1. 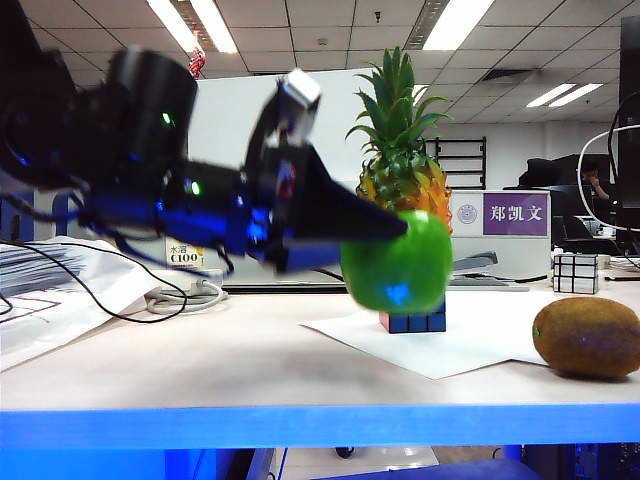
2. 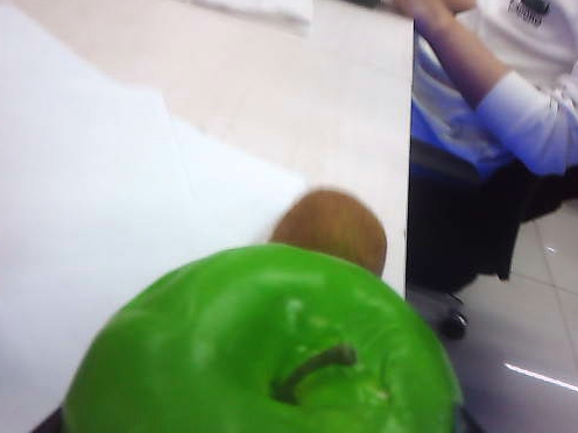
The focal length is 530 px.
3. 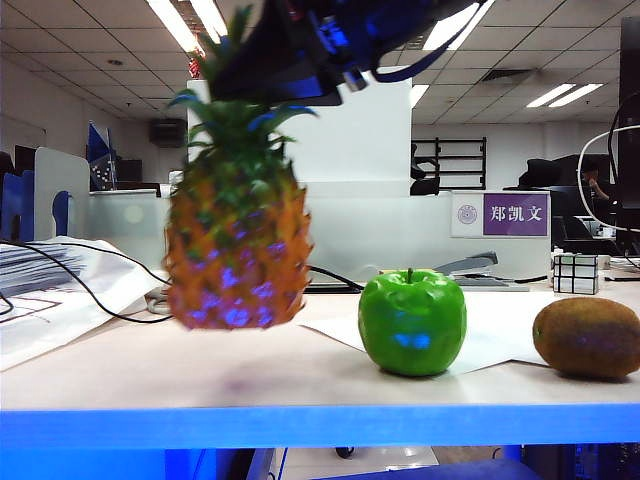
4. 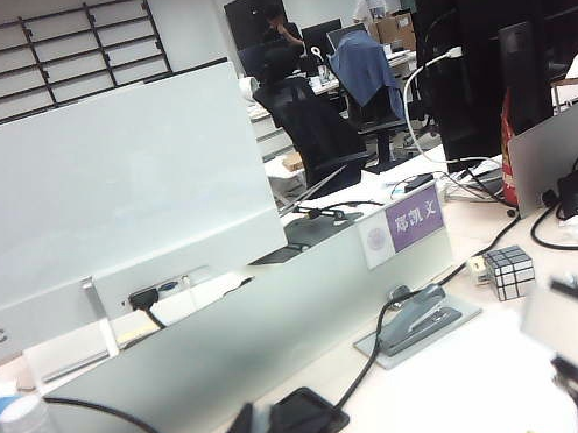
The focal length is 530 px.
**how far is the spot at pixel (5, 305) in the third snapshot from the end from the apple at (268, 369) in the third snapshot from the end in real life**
17.4 centimetres.

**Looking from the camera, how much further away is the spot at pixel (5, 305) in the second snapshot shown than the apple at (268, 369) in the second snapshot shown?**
13.4 centimetres.

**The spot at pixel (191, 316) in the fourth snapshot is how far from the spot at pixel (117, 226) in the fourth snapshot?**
20.2 centimetres.

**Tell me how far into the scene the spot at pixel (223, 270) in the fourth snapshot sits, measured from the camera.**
86.7 centimetres.

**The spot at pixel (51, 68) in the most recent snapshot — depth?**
679.5 centimetres.

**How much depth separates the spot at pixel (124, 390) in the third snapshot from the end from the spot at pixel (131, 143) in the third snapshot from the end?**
25.1 centimetres.

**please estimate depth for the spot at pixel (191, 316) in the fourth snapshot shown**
70.3 centimetres.

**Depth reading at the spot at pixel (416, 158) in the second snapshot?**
69.2 centimetres.

